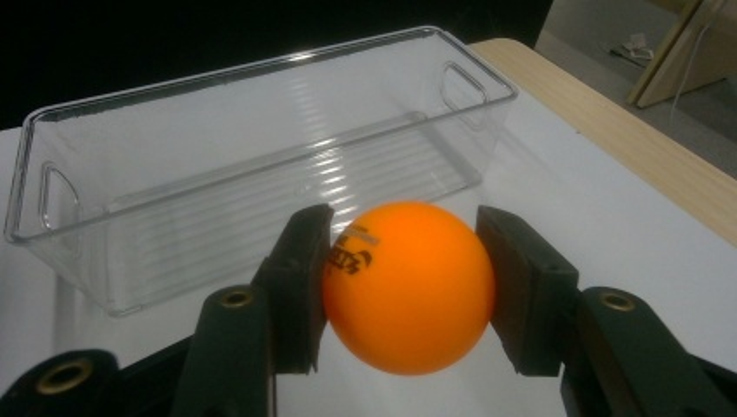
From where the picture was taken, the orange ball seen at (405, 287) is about 3.0 in away.
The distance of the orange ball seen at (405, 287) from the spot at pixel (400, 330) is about 0.3 in.
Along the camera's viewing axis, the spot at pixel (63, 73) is 39.1 in out.
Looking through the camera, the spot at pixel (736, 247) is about 9.6 in away.
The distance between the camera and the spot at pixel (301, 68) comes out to 10.0 in.
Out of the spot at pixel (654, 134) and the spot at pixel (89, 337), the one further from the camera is the spot at pixel (654, 134).
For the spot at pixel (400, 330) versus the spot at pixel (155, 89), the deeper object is the spot at pixel (155, 89).
